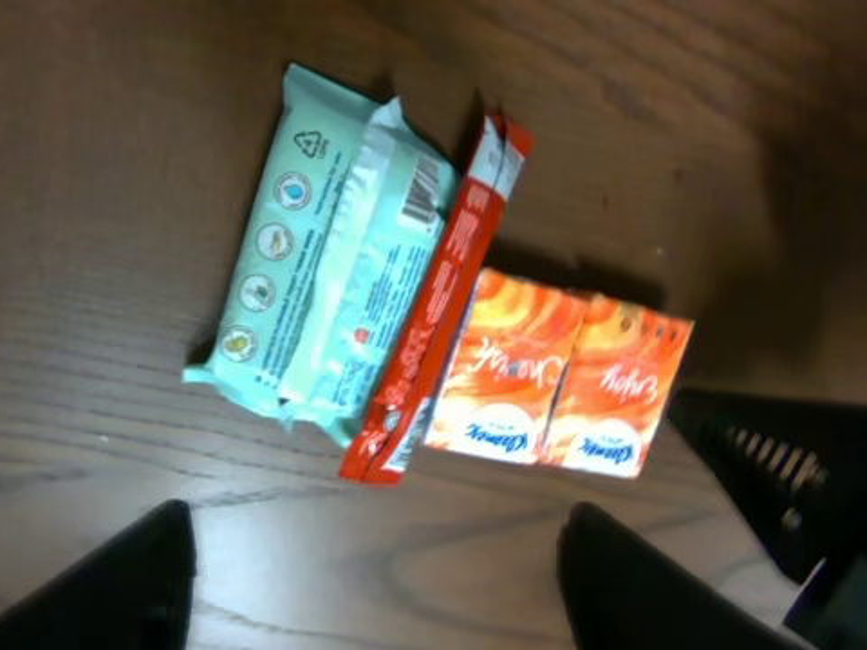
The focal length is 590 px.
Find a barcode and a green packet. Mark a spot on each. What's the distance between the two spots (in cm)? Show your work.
Barcode: at (418, 208), depth ≈ 21.3 cm
Green packet: at (326, 114), depth ≈ 20.6 cm
Difference across the image ≈ 4.6 cm
Depth difference = 21.3 − 20.6 = 0.7 cm
Distance = √(difference across the image² + depth difference²) = √(4.6² + 0.7²) = 4.7 cm
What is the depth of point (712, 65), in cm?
25.5
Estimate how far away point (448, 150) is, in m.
0.24
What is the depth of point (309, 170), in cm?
20.6
